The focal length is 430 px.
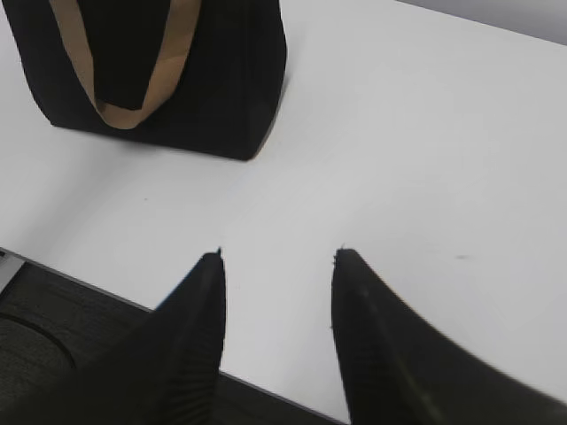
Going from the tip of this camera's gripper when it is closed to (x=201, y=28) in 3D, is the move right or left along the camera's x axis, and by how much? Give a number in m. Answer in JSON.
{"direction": "left", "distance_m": 0.070}

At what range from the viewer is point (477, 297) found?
15.86 inches

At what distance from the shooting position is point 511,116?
524mm

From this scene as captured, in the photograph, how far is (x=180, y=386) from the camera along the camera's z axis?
6.7 cm

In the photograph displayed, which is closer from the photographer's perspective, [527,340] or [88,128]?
[527,340]

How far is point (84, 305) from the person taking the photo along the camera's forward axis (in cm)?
119.3

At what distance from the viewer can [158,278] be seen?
0.41 m

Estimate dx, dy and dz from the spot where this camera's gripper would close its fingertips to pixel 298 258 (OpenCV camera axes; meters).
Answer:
(0.014, 0.035, 0.301)

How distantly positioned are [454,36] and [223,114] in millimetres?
362

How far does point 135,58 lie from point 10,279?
3.414 feet

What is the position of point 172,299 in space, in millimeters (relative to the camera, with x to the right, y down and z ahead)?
(-23, 22, 91)

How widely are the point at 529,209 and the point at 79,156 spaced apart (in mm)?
484

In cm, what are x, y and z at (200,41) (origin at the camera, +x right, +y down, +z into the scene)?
(-7.4, -13.5, 38.0)

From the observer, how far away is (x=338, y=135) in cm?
50.3

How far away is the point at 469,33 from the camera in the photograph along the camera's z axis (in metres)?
0.60

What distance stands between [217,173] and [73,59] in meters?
0.18

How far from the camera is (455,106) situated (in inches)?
20.89

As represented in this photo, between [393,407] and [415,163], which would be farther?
[415,163]

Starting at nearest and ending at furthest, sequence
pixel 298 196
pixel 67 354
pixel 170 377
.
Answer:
pixel 170 377, pixel 298 196, pixel 67 354

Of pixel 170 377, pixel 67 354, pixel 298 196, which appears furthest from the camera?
pixel 67 354

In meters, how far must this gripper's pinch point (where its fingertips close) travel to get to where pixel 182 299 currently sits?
0.04

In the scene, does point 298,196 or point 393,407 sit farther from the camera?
point 298,196

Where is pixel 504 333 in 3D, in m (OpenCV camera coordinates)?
(0.193, 0.121, 0.386)

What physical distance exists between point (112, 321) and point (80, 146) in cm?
82.1

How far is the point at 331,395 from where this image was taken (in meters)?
0.36

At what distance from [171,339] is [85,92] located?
0.45 meters

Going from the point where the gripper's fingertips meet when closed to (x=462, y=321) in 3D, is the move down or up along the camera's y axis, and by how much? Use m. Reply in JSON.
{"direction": "down", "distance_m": 0.087}
